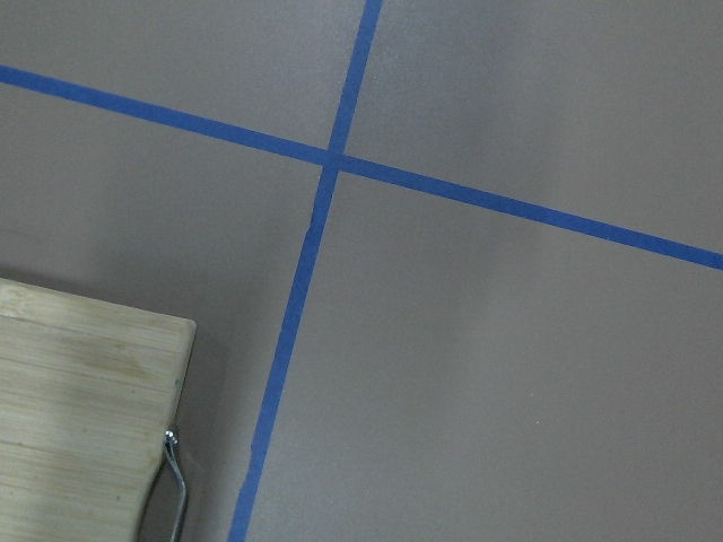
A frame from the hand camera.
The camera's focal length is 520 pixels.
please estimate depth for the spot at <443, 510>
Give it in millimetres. 323 mm
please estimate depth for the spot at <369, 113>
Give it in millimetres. 328 mm
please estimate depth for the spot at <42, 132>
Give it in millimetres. 311 mm
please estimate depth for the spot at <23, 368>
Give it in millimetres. 289 mm
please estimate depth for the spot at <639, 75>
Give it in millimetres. 344 mm
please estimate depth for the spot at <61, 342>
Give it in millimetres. 291 mm
